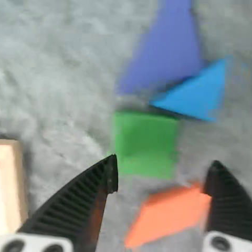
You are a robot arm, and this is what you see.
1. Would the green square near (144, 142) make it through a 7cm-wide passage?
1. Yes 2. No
1
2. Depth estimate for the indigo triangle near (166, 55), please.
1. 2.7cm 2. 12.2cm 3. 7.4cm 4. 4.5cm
2
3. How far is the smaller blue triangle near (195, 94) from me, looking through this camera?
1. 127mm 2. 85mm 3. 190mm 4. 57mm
1
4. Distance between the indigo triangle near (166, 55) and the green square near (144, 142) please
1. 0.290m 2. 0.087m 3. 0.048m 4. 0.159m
3
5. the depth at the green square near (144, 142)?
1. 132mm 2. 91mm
1
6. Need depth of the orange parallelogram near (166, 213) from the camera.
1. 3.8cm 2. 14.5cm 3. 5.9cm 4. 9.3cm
2
